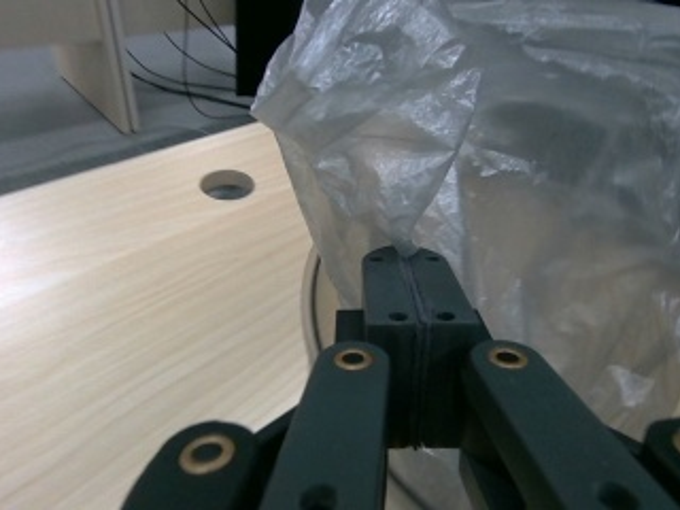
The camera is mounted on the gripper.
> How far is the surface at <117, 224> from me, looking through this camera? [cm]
about 38.0 centimeters
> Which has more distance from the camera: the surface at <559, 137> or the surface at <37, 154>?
the surface at <37, 154>
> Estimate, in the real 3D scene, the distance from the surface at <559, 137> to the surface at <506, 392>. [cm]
about 11.9 centimeters
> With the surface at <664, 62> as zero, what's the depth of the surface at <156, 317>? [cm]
about 16.1 centimeters
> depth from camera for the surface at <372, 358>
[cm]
about 7.2 centimeters
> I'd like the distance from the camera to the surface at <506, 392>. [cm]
about 6.3 centimeters
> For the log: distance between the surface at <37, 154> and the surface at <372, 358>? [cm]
about 178.3 centimeters
